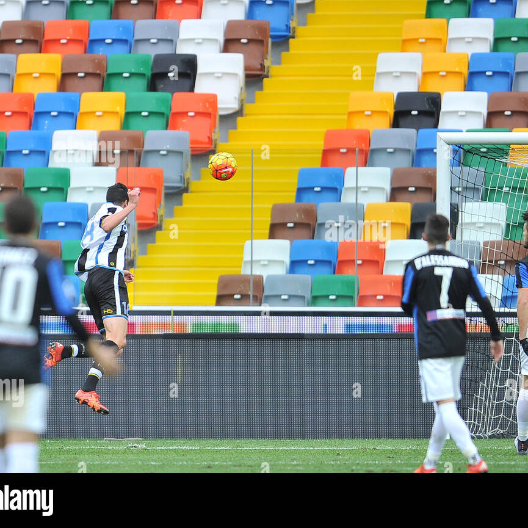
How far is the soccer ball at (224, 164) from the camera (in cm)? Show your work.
Edges: (207, 166), (237, 166)
Real size ≈ 30.0 cm
Apparent size = 237 - 207 = 30 px
Focal length ≈ 960 px
Distance from the camera = focal length × real size / apparent size = 960 × 30.0 / 30 = 960.0 cm
